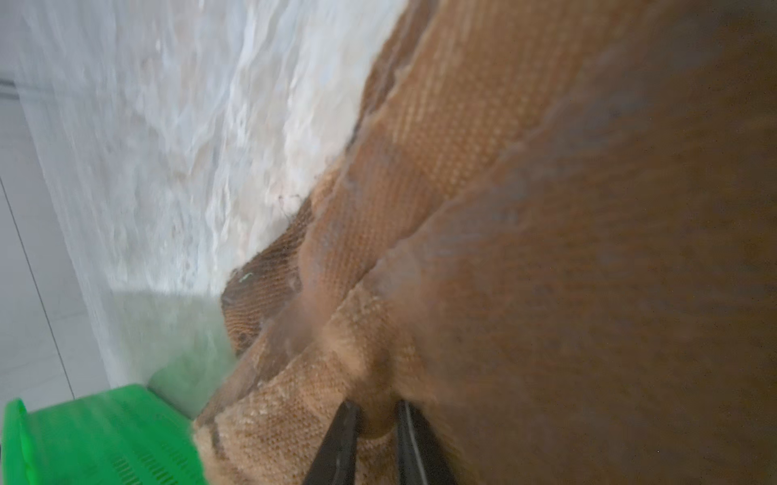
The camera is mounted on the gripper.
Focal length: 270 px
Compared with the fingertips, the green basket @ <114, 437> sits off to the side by 24.9 cm left.
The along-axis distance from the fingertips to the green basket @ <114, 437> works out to 8.8 cm.
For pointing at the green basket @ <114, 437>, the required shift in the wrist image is down.
